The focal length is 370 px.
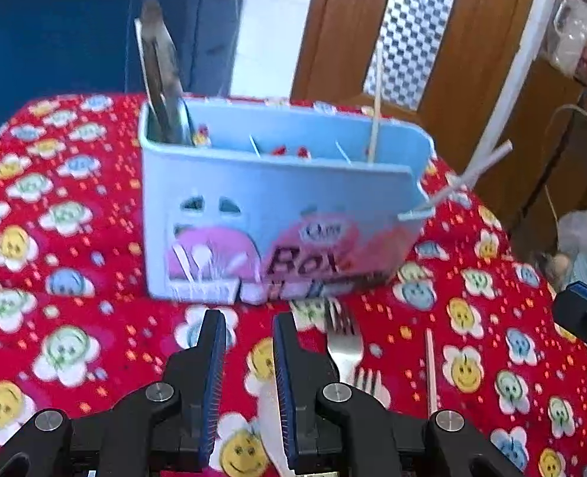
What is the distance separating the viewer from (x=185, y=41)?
106.0 centimetres

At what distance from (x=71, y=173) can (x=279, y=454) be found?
28.6 centimetres

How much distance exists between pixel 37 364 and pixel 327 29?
1.529m

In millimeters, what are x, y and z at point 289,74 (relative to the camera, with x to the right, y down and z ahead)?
(-7, -725, 1508)

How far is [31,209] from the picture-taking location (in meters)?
0.238

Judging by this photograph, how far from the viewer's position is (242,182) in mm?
173

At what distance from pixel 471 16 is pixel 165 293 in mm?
1519

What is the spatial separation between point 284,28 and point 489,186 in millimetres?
1072

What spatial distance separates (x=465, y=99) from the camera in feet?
4.432

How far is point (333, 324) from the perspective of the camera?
0.768ft

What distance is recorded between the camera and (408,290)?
0.905ft

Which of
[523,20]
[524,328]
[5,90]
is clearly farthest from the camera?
[523,20]

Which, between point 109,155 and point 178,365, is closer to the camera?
point 178,365

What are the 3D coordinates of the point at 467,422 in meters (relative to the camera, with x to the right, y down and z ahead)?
(0.040, 0.041, 0.068)

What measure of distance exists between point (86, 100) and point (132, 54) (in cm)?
56.5

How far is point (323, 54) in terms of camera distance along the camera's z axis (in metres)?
1.409

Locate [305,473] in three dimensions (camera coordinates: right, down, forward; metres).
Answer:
(0.004, 0.051, 0.068)

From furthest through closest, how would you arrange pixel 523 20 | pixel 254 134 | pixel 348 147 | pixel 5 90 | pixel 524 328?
1. pixel 523 20
2. pixel 5 90
3. pixel 524 328
4. pixel 348 147
5. pixel 254 134

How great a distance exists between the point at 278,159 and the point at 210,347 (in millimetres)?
99

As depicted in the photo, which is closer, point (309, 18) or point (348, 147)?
point (348, 147)

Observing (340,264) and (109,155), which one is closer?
(340,264)

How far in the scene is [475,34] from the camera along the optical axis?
117.1 cm

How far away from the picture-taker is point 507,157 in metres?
1.209
